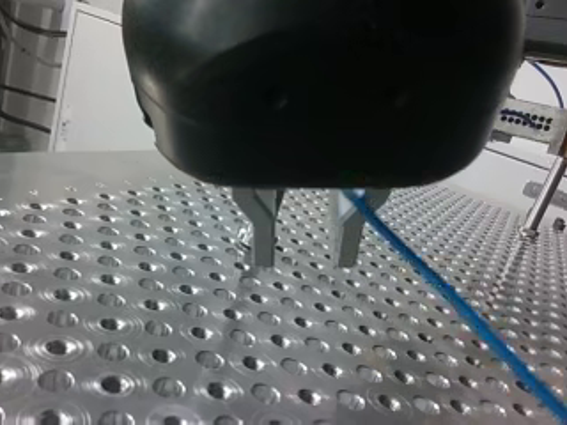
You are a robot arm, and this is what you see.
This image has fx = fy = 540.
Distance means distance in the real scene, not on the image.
[INFO] distance the spot at (555,144) to the spot at (162,257): 0.224m.
[INFO] farther of the spot at (162,257) and the spot at (82,186): The spot at (82,186).
[INFO] the spot at (534,170) camera distance: 1.052m.
[INFO] less depth (the spot at (555,144) vs the spot at (433,339)): The spot at (433,339).
[INFO] the spot at (534,170) to the spot at (486,151) dist: 0.094m.
[INFO] estimated 3D distance, the spot at (82,186) to the spot at (433,339): 0.179m.
